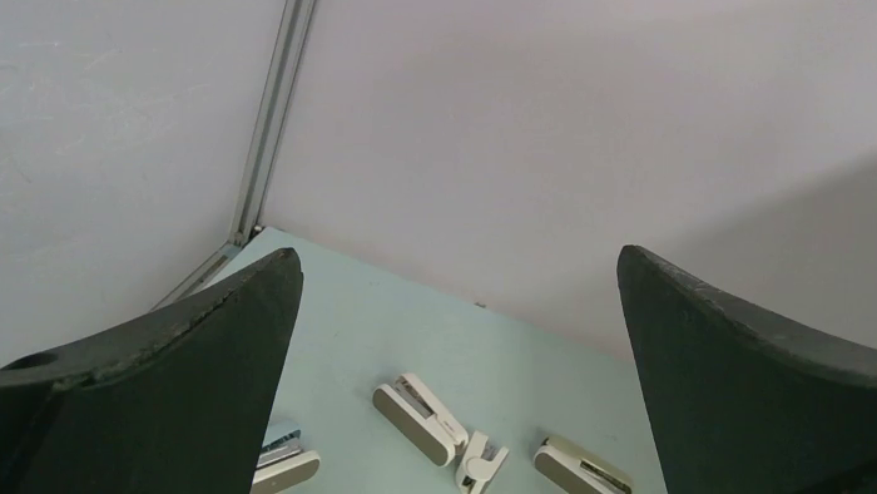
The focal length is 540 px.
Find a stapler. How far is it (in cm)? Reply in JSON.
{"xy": [406, 403], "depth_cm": 54.8}
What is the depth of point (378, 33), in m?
0.693
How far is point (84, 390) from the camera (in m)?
0.064
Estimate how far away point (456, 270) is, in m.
0.801
